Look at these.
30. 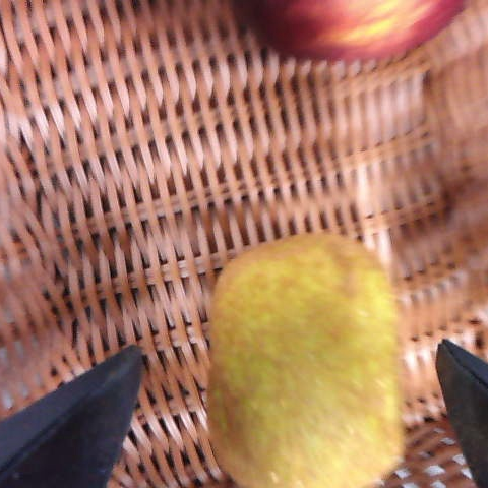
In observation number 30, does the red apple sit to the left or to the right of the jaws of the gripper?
right

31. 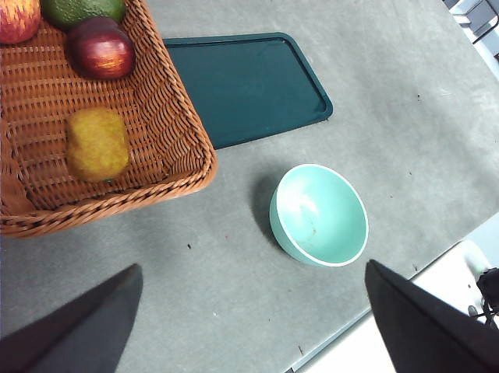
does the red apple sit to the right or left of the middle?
left

